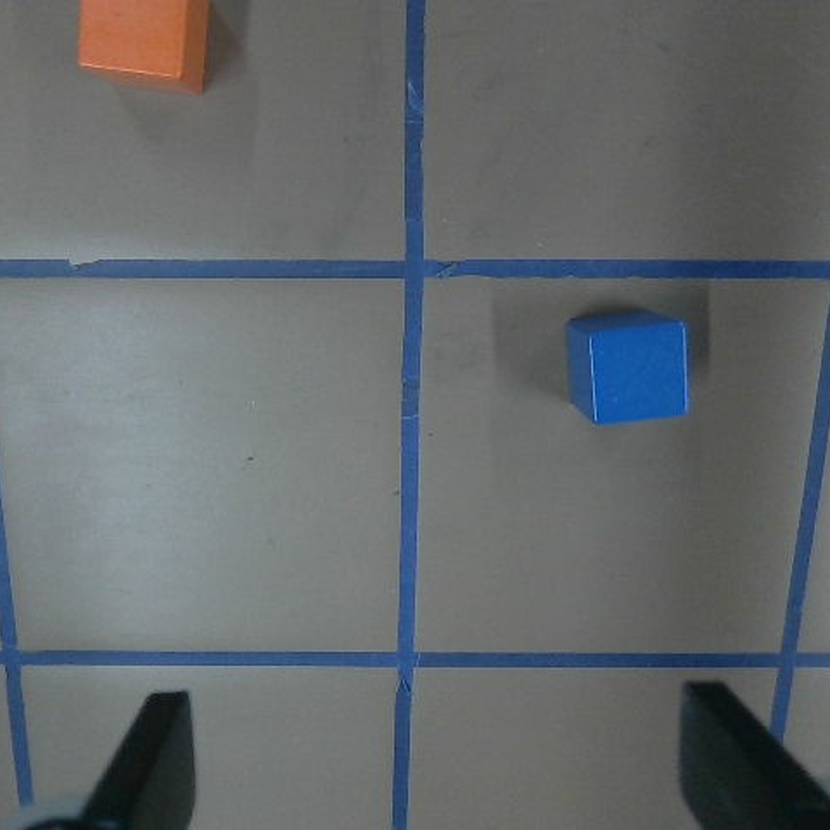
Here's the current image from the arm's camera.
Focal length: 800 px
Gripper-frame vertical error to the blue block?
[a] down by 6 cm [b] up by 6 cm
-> b
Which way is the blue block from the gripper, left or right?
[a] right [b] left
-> a
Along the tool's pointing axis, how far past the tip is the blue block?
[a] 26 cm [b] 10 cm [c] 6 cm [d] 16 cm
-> a
